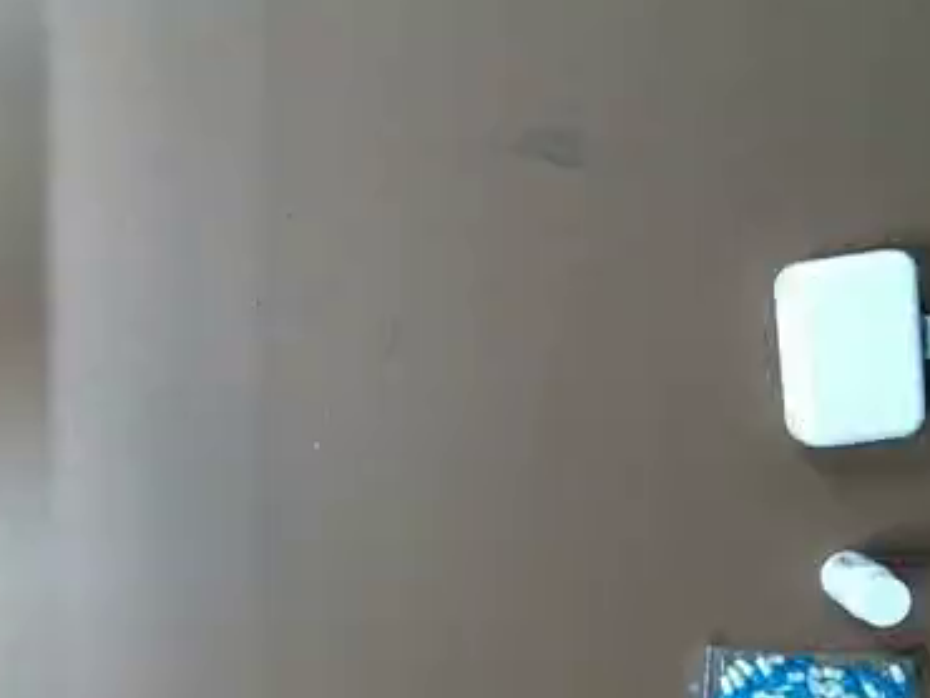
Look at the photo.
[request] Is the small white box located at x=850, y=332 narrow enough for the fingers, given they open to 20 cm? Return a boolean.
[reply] true
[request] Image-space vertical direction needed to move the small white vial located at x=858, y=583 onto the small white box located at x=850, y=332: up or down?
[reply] up
